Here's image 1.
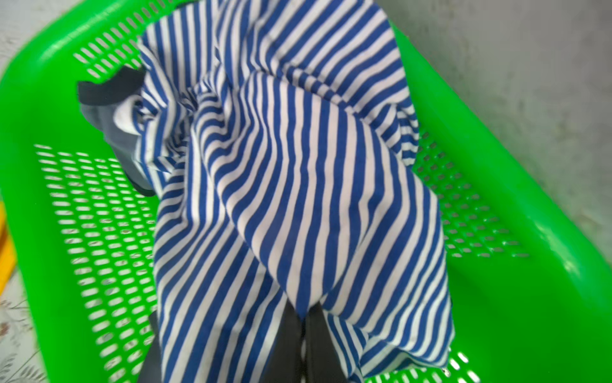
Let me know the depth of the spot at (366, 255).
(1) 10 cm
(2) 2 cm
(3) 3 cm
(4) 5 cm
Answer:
(1)
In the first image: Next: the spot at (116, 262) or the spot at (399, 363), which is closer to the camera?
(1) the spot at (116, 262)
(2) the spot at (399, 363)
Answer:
(2)
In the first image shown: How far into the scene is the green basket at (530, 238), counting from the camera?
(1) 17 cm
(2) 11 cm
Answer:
(2)
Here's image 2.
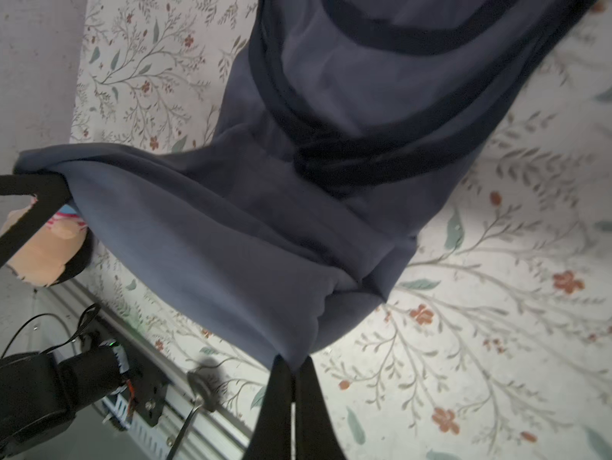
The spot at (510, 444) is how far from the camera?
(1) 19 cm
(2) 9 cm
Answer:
(1)
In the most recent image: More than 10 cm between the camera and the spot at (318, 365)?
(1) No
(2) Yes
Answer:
(2)
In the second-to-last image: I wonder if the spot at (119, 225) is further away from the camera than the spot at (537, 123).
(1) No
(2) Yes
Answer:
(2)
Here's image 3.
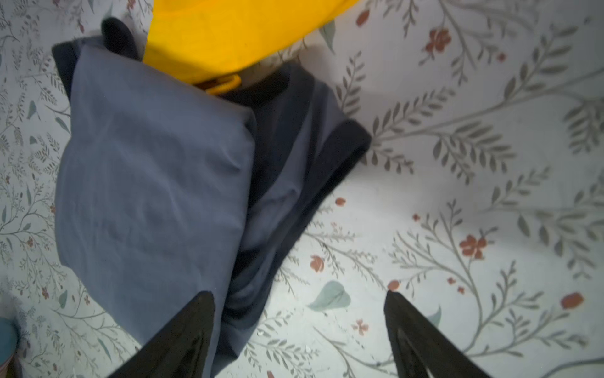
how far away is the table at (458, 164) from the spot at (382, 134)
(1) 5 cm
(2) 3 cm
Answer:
(1)
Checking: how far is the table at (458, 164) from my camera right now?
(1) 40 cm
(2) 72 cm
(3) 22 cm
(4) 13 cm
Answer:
(4)
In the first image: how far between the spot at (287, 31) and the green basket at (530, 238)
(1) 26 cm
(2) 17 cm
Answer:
(2)
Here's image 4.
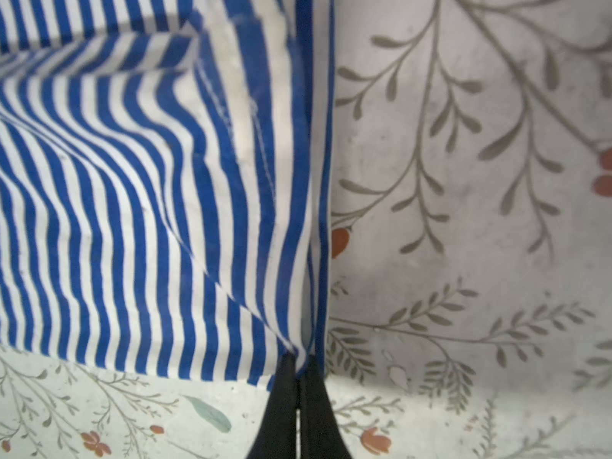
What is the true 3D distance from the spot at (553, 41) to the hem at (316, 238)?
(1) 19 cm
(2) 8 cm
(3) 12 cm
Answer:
(2)
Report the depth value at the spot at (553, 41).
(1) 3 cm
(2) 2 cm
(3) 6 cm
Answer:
(3)
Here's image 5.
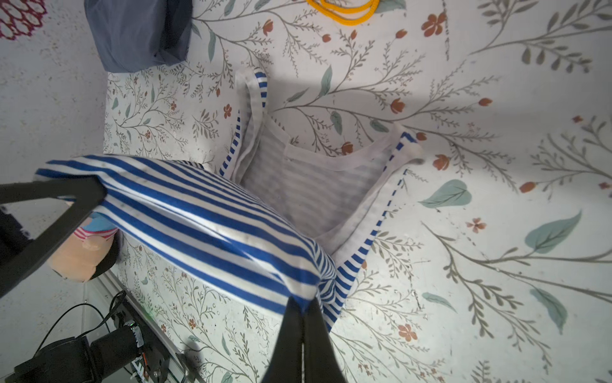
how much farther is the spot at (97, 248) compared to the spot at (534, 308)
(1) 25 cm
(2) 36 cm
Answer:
(1)
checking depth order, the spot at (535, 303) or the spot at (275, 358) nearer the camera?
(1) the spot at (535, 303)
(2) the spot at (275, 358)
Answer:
(2)
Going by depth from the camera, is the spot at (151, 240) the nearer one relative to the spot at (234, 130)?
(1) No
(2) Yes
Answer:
(2)
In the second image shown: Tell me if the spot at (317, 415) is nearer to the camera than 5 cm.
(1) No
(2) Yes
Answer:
(1)
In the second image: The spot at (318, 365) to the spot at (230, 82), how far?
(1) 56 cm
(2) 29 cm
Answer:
(2)
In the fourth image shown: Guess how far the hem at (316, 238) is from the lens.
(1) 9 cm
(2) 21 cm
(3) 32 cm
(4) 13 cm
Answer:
(1)
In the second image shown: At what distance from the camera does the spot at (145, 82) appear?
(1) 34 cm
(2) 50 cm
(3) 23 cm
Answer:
(1)
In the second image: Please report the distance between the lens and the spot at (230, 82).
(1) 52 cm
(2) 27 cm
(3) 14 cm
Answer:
(2)
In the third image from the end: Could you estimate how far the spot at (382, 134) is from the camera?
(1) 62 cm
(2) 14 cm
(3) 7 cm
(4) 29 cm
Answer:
(2)
